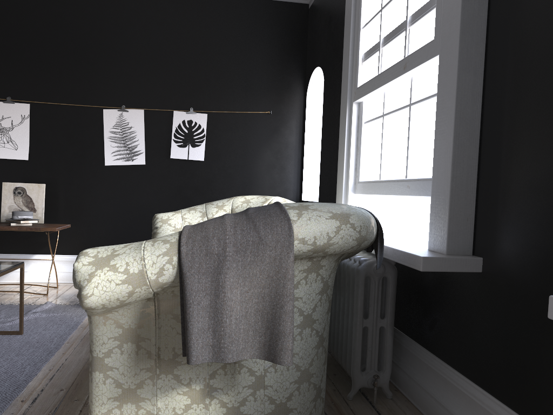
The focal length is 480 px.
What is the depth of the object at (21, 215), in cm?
502.9
